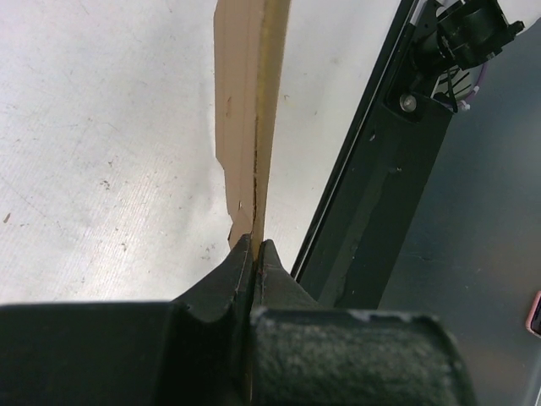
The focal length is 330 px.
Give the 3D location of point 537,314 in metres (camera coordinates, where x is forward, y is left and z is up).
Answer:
(0.581, -0.474, -0.190)

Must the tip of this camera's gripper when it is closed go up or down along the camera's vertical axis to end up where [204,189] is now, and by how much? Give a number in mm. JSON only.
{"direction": "up", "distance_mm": 40}

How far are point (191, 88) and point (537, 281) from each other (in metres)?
0.671

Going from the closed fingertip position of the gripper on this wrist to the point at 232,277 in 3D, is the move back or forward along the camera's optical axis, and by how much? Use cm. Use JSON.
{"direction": "back", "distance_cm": 5.5}

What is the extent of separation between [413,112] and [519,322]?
41.6 cm

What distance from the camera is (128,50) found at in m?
0.415

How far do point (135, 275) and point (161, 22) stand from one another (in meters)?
0.326

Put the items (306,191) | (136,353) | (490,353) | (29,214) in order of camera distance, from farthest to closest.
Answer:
(490,353), (306,191), (29,214), (136,353)

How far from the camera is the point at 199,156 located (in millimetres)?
437

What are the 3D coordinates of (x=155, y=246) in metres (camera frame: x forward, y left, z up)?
(0.421, 0.144, -0.050)

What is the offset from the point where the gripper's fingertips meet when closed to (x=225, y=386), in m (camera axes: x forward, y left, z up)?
(-0.083, 0.004, -0.019)

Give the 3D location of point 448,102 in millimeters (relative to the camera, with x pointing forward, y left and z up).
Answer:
(540, -295, 171)

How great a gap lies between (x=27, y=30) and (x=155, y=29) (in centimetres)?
14.5

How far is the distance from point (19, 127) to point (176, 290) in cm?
26.7

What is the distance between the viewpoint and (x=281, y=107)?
0.469 meters

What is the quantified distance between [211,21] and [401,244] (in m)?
0.426

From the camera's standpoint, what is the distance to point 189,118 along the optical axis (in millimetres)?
434

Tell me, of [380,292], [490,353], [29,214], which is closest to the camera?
[29,214]

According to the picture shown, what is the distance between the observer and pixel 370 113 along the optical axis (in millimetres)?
508

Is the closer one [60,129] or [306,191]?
[60,129]

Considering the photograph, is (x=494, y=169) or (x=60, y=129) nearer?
(x=60, y=129)

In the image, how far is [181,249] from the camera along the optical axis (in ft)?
1.408

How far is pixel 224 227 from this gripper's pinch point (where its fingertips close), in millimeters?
300

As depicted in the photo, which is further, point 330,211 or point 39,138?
point 330,211

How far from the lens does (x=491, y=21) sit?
0.394 metres

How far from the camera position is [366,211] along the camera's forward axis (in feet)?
1.649

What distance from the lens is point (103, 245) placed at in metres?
0.404
